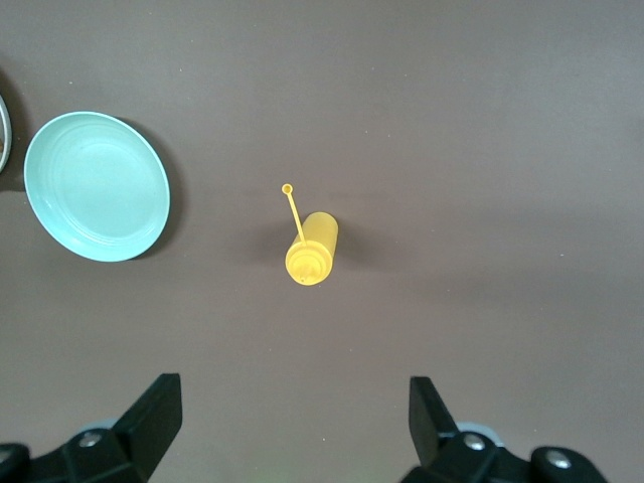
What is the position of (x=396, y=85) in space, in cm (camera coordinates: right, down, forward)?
(8.7, -19.0, 46.7)

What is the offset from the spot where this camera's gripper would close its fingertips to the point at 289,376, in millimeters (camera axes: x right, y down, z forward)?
(-43, 145, 432)

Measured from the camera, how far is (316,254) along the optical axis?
1.244 ft

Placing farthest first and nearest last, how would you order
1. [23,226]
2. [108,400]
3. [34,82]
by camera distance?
[108,400]
[23,226]
[34,82]

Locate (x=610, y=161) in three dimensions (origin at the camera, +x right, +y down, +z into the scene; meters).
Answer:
(0.350, -0.100, 0.472)

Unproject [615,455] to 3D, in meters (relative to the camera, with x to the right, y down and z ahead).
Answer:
(0.443, 0.324, 0.590)

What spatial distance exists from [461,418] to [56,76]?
74.1 centimetres

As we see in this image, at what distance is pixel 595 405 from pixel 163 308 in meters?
0.655

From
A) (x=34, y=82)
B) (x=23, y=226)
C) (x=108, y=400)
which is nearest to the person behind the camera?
(x=34, y=82)

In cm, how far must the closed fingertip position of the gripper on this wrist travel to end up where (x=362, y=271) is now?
37.9

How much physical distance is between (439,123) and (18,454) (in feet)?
1.572

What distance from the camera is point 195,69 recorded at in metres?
0.481

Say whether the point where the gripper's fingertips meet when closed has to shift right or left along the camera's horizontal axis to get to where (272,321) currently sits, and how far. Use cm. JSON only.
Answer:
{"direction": "left", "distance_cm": 6.6}

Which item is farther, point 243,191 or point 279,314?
point 279,314

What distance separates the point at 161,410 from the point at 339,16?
1.505 feet

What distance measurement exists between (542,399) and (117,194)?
67.9cm

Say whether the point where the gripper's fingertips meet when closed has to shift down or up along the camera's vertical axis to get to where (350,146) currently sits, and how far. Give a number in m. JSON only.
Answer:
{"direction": "up", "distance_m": 0.182}

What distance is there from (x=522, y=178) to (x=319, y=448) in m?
0.510

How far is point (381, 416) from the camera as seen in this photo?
60.3cm

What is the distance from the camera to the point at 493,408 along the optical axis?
58.3 cm

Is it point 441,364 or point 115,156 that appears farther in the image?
point 441,364

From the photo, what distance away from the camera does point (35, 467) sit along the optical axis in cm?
10.1

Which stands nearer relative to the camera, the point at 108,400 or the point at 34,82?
the point at 34,82

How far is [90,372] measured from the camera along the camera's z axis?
624 millimetres

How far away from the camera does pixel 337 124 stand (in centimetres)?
48.5

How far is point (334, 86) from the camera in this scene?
0.473 meters

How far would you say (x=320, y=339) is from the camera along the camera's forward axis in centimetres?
57.3
